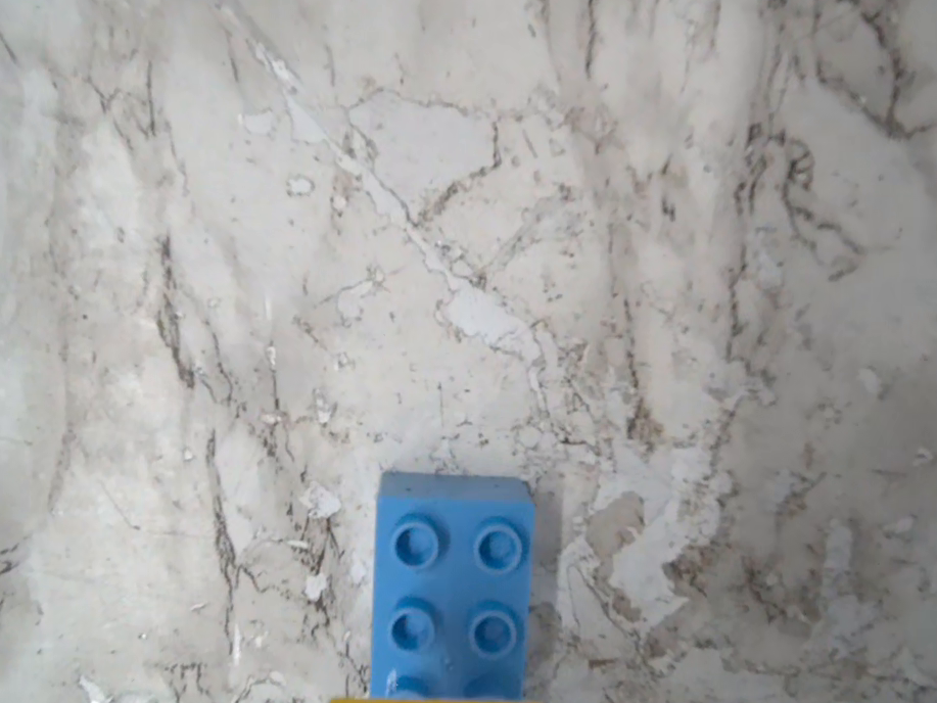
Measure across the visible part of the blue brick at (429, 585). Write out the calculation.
Real size ≈ 3.1 cm
Edges: (373, 583), (530, 591)
Size in the image = sqrt((530 - 373)^2 + (591 - 583)^2) = 157 px
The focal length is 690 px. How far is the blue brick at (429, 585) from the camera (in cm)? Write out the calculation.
Depth = focal length * real size / size in the image = 690 * 3.1 / 157 = 13.6 cm
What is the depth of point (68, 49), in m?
0.142
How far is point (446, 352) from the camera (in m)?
0.151
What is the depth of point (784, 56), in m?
0.145
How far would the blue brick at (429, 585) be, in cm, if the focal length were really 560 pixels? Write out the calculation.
Depth = focal length * real size / size in the image = 560 * 3.1 / 157 = 11.1 cm
